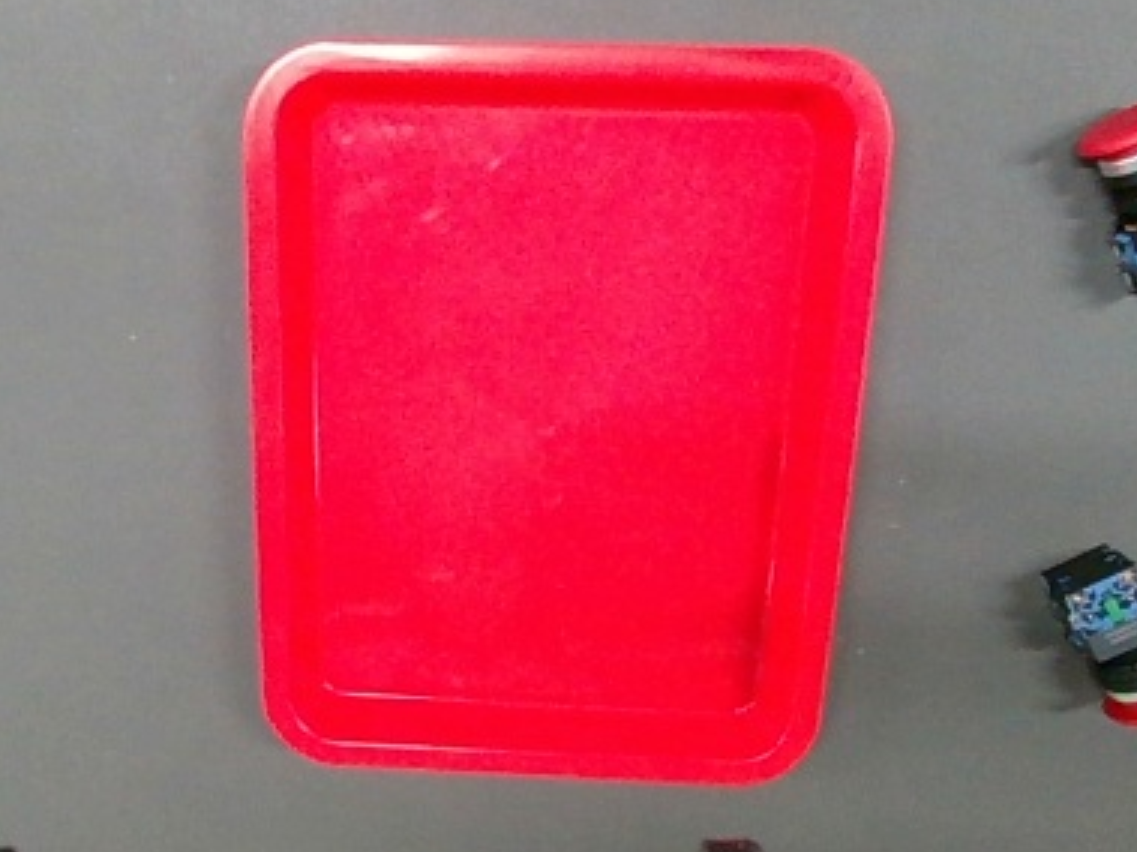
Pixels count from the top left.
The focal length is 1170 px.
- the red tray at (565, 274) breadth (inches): 10
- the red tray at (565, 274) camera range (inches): 20
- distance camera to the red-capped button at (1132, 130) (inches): 18
